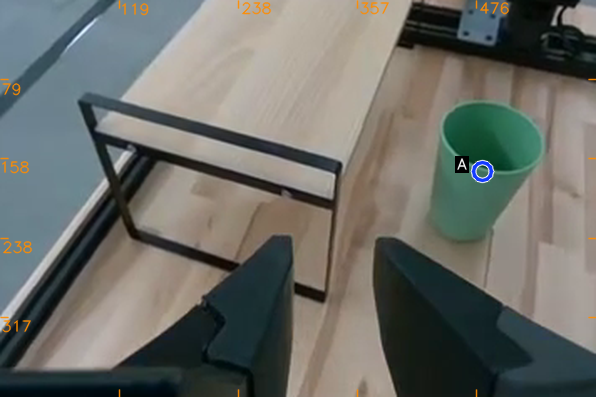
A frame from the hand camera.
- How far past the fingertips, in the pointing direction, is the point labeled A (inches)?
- The point labeled A lies ahead of the gripper tips, along the gripper axis, by 12.5 in.
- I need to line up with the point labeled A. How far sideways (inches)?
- Laterally, the point labeled A lies away from the gripper tips by 5.9 in right.
